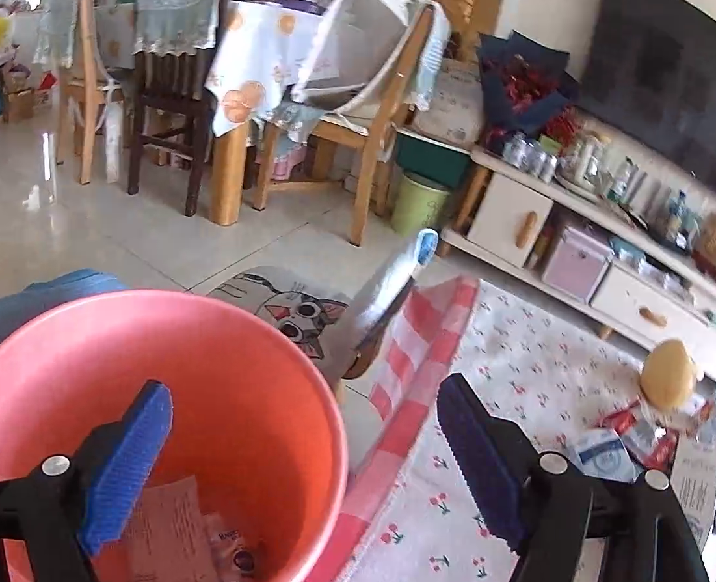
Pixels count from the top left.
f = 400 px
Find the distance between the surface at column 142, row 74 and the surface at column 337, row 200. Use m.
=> 1.00
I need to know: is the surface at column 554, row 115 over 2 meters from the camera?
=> no
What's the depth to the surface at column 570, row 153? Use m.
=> 1.29
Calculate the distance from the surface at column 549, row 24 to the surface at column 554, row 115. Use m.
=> 0.42
